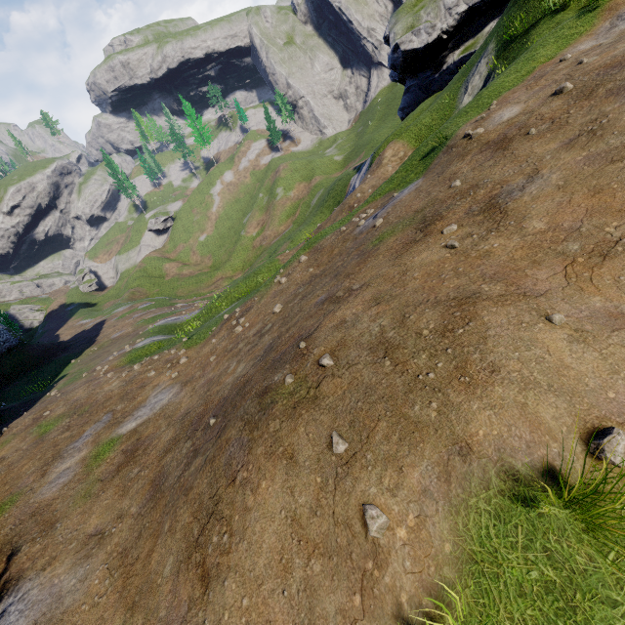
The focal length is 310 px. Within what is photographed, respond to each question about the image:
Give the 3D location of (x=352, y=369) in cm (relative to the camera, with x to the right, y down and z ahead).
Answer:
(52, 76, 414)

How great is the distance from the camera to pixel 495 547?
8.50ft

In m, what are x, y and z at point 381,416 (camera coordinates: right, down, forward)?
(0.76, 1.15, 3.46)

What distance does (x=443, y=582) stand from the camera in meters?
2.63

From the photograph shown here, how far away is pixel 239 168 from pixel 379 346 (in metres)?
82.3

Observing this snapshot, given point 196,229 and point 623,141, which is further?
point 196,229

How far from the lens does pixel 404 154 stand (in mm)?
19594

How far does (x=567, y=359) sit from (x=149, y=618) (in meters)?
6.04

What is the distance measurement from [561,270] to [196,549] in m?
6.10

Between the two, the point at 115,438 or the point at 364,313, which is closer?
the point at 364,313

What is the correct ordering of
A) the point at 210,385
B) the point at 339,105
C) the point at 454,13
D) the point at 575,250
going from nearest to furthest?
1. the point at 575,250
2. the point at 210,385
3. the point at 454,13
4. the point at 339,105

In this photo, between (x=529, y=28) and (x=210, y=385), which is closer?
(x=210, y=385)

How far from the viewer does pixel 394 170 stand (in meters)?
19.1

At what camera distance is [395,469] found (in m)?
3.11

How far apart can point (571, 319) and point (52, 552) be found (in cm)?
983

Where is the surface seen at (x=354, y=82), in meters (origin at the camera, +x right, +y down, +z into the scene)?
(9.73, -53.91, 73.25)

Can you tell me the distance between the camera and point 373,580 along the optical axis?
285cm

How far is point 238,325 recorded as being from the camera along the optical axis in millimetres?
10883

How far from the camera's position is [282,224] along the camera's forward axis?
57281 mm

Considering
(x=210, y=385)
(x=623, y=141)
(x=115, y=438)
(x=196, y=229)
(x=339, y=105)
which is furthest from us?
(x=339, y=105)

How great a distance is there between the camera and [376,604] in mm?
2773

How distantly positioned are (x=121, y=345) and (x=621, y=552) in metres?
25.9

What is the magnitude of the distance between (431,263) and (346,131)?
7778 centimetres
